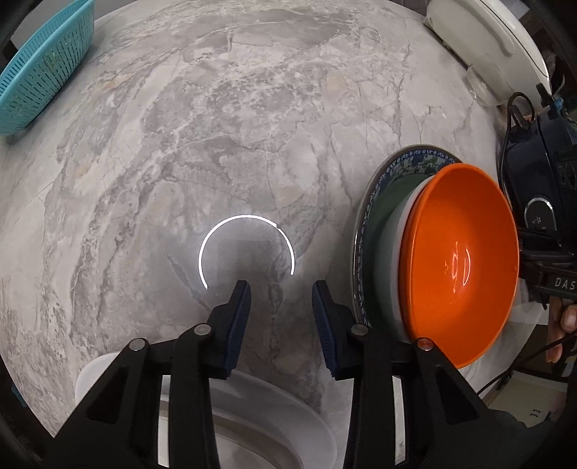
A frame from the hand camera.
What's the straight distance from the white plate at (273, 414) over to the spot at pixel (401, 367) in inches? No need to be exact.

About 3 inches.

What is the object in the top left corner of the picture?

It is a plastic basket with slatted sides.

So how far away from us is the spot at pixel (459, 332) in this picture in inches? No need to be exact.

About 4 inches.

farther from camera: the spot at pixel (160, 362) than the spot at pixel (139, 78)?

Nope.

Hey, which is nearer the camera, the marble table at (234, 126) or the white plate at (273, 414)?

The white plate.

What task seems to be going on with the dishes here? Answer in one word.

Stacking

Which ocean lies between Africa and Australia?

The Indian Ocean lies between Africa and Australia.

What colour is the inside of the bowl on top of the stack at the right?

Bright orange

